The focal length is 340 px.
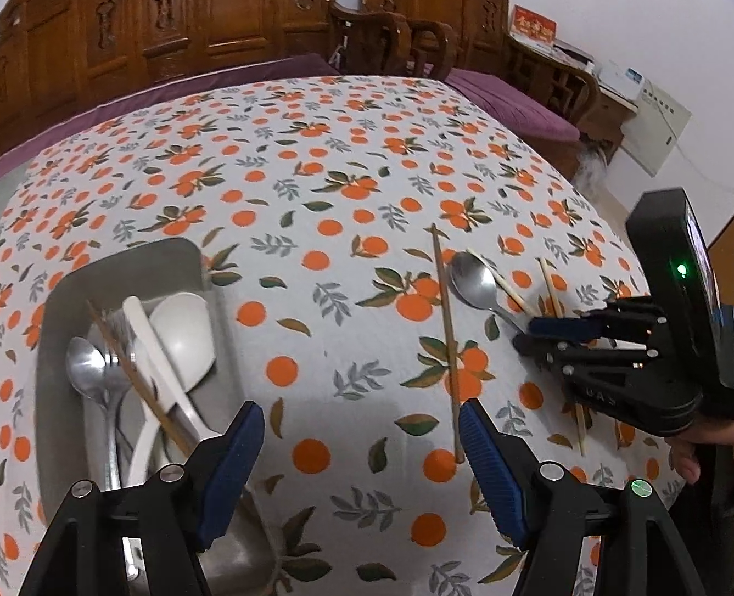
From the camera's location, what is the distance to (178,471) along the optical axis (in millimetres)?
68

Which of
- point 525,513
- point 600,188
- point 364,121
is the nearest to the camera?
point 525,513

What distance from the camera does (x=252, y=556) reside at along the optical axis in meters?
0.137

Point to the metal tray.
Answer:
(61, 330)

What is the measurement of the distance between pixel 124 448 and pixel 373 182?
32.1 cm

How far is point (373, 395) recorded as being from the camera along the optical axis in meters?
0.205

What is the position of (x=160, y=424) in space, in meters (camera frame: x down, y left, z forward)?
(0.068, 0.114, 0.152)

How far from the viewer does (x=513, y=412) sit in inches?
8.21

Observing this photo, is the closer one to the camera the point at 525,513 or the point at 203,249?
the point at 525,513

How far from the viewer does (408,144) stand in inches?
15.89

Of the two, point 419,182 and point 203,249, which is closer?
point 203,249

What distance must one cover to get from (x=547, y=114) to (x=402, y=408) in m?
1.185

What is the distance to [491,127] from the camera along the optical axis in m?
0.501

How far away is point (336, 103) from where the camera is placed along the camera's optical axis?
18.23 inches

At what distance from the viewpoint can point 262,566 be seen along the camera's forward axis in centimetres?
13.4

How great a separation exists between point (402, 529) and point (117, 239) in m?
0.332

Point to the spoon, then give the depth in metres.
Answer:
(478, 288), 0.253 metres

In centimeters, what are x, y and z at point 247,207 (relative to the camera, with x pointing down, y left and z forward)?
(-8.5, 11.0, 29.3)

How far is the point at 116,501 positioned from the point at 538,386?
0.837 ft
